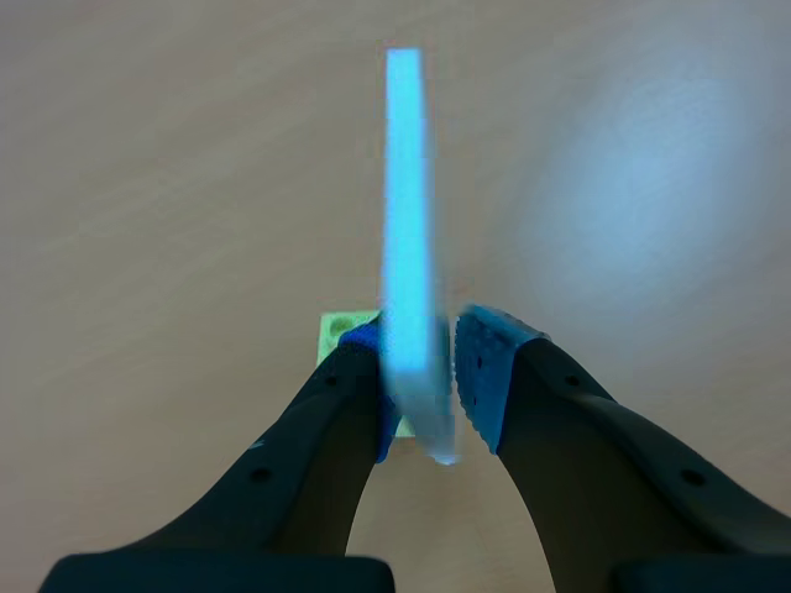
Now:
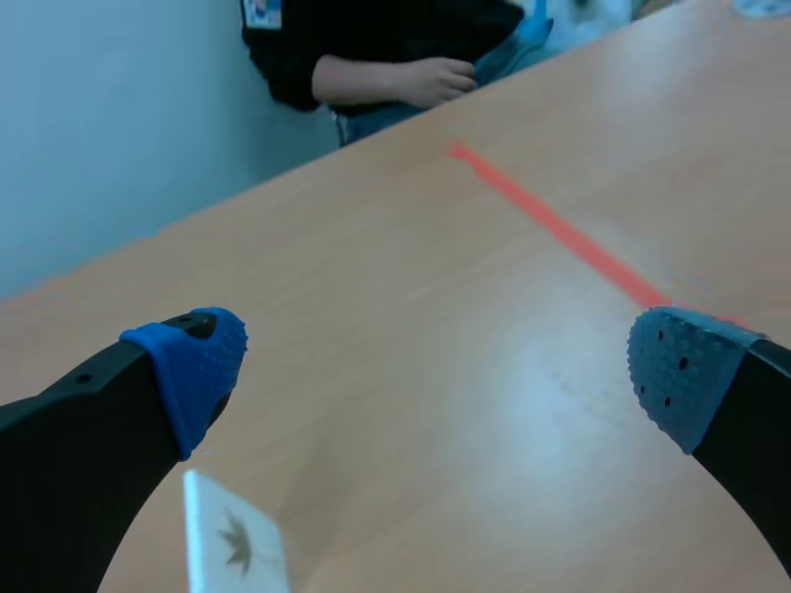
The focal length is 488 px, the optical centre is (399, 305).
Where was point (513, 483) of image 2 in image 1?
out of view
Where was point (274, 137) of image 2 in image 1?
out of view
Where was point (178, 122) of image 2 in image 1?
out of view
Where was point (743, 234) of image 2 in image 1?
out of view
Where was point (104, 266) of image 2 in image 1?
out of view
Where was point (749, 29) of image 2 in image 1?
out of view
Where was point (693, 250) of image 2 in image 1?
out of view
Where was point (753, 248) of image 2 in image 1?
out of view
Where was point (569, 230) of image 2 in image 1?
out of view
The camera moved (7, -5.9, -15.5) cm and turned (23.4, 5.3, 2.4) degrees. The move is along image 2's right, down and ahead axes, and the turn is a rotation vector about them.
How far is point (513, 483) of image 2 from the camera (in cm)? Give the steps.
In image 1: out of view, so can't triangulate
Depth by eye: about 29.1 cm
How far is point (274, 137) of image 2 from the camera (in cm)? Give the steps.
In image 1: out of view, so can't triangulate
Depth by eye: about 98.8 cm
